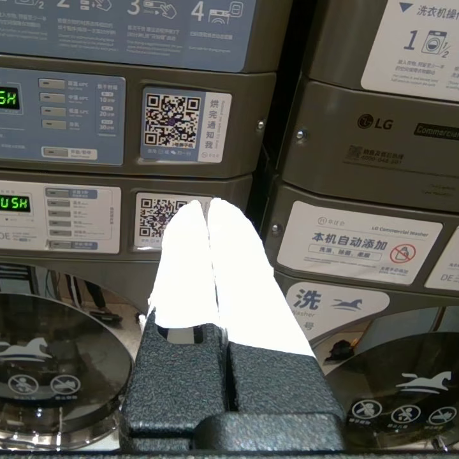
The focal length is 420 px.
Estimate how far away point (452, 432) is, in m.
0.835
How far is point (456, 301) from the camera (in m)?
0.610
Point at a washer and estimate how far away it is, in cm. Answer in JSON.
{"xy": [432, 294], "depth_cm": 60.3}
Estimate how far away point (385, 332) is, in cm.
65.8
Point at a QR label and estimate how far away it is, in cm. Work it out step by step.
Location: (171, 110)
Edge pixels: (145, 119), (199, 123)
Apparent size = sqrt((199 - 145)^2 + (123 - 119)^2) = 54 px
Physical size ≈ 6.3 cm
Distance from the camera = focal length * physical size / apparent size = 420 * 6.3 / 54 = 49.0 cm
